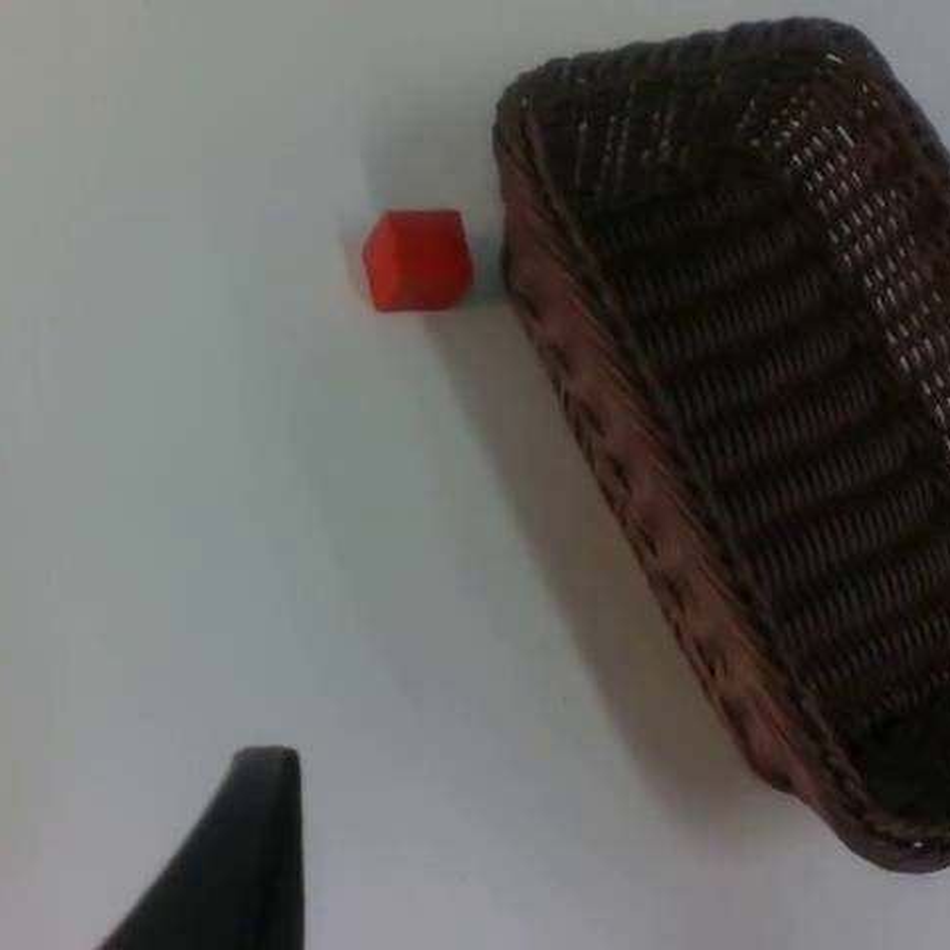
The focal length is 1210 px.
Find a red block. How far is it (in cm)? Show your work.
Pixel: (418, 266)
Endpoints: (365, 260), (470, 260)
Apparent size = 470 - 365 = 105 px
Real size ≈ 3.9 cm
Depth = focal length · real size / apparent size = 1210 · 3.9 / 105 = 44.9 cm
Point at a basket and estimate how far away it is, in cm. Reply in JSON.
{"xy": [735, 202], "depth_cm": 51.1}
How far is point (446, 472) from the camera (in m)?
0.439
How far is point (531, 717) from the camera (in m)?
0.413
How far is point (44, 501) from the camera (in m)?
0.392
